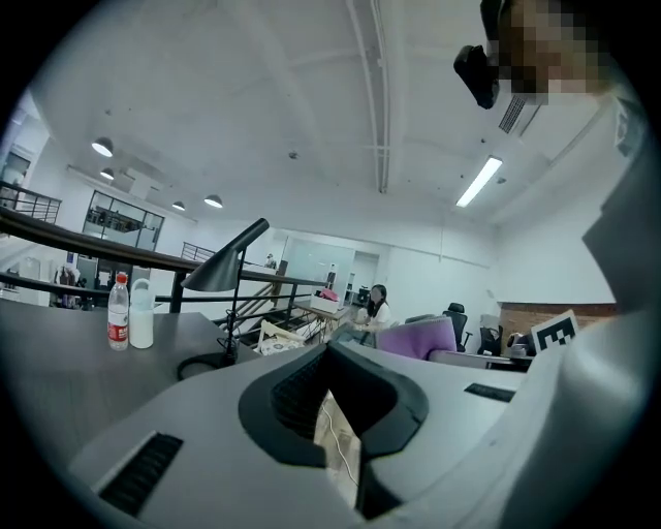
1. How much distance lies between the spot at 425,208 and the spot at 433,240, point to point? [m]
Approximately 0.77m.
2. How much distance lies between the spot at 433,272 and the spot at 200,154, point to point? [m]
That's roughly 6.37m.
3. What's the depth to the spot at 425,208? [m]
3.07m from the camera.
4. I want to know how far the spot at 200,154 is from the camera. [m]
Its depth is about 2.88m.
5. Length of the straight line joining the spot at 190,254 and the spot at 322,157? [m]
Around 5.89m, point to point.
